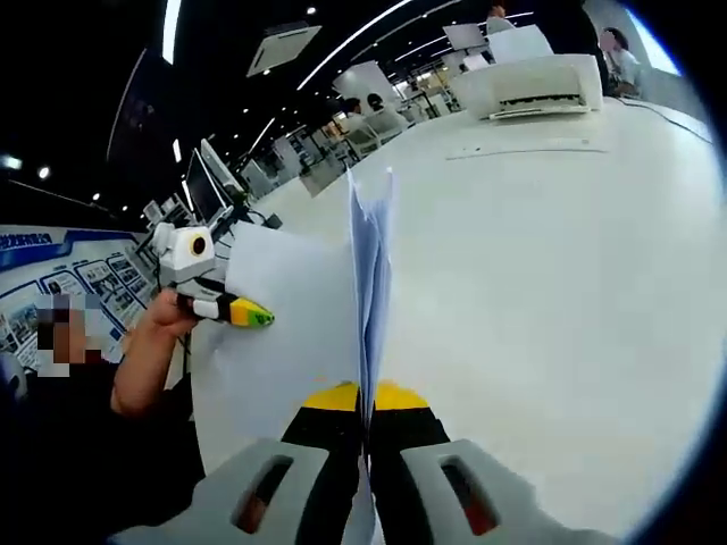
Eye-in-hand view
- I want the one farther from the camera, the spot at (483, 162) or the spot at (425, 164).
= spot at (425, 164)
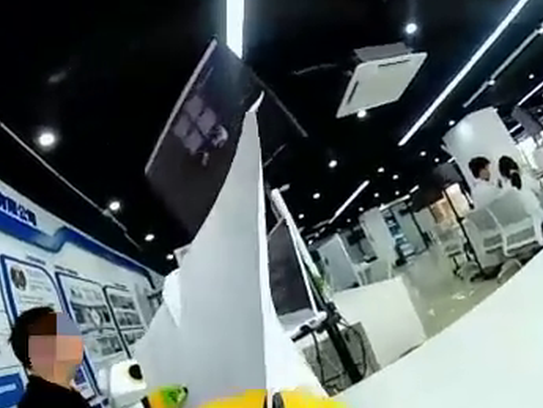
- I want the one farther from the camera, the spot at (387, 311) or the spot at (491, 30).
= spot at (491, 30)
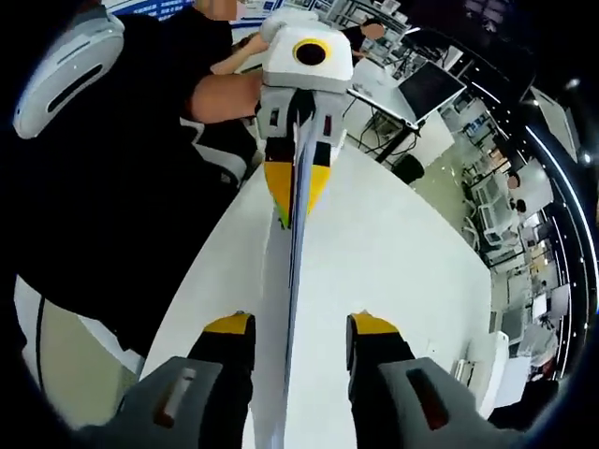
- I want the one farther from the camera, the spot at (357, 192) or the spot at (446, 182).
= spot at (446, 182)
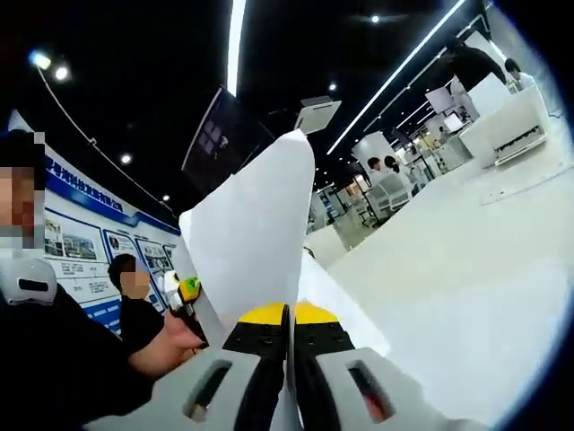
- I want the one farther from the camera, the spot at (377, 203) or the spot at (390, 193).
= spot at (377, 203)
